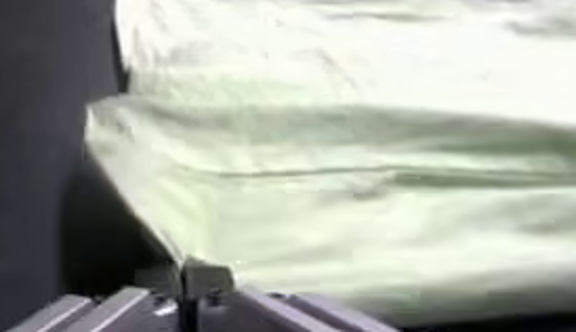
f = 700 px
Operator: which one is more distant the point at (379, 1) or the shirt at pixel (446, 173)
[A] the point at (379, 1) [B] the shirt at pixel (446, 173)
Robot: [A] the point at (379, 1)
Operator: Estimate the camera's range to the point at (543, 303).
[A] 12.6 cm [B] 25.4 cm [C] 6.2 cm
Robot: [B] 25.4 cm
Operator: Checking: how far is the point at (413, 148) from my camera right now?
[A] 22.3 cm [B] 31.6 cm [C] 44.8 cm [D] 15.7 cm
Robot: [B] 31.6 cm
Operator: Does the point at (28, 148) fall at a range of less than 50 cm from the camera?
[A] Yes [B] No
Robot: [A] Yes
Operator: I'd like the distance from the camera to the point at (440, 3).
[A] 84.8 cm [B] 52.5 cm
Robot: [B] 52.5 cm
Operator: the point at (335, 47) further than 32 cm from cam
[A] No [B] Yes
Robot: [B] Yes
